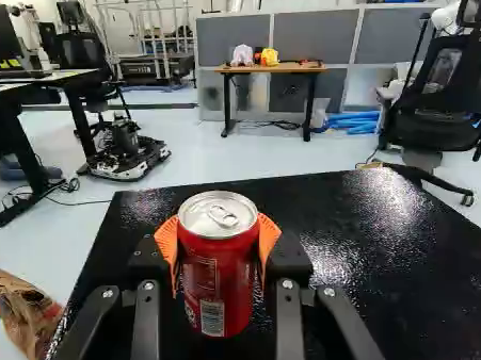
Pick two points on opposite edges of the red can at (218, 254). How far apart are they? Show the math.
Actual span ≈ 10.8 cm
Edges: (218, 191), (218, 336)
Span in pixels = 336 - 191 = 145 px
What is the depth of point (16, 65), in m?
1.744
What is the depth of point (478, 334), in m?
0.196
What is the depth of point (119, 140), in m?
2.087
